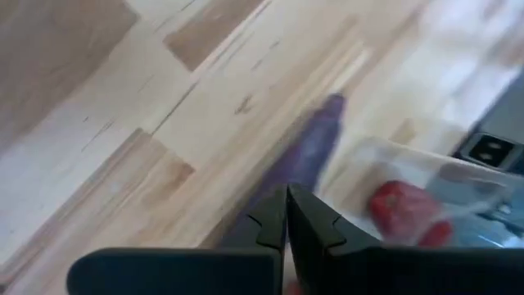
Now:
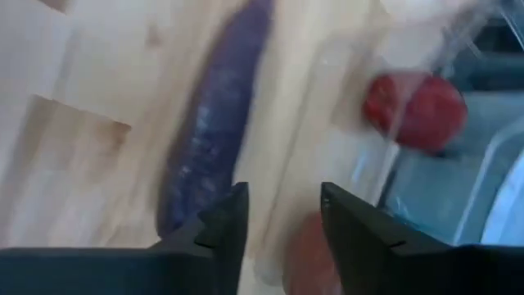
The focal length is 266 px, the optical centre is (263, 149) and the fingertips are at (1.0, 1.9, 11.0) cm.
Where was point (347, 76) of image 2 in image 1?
[365, 175]
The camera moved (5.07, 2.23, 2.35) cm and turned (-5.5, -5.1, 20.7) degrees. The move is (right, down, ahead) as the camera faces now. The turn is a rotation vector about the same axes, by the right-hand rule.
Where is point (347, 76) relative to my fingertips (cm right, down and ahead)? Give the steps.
Same point in image 1: (365, 175)
Lens distortion: small
Without the rotation = (365, 175) rotated by (5.5, 5.1, -20.7) degrees = (391, 107)
Disparity in x = 391 − 347 = 44 px
Pixels from centre = 391 − 263 = 128 px
Depth = (focal length × move right − pixels from centre × move ahead) ÷ disparity = (266 × 5.07 − 128 × 2.35) ÷ 44 = (1348.62 − 300.8) ÷ 44 = 1047.82 ÷ 44 = 23.8 cm
Right of the camera = (x − centre x) × depth ÷ focal length = (347 − 263) × 23.8 ÷ 266 = 7.5 cm
Down from the camera = (y − centre y) × depth ÷ focal length = (76 − 149) × 23.8 ÷ 266 = -6.5 cm
Offset = (right, down, depth) − fingertips = (7.5, -6.5, 23.8) − (1.0, 1.9, 11.0) = (6.5, -8.4, 12.8) cm
If I closed now, would that point be between the fingertips? no
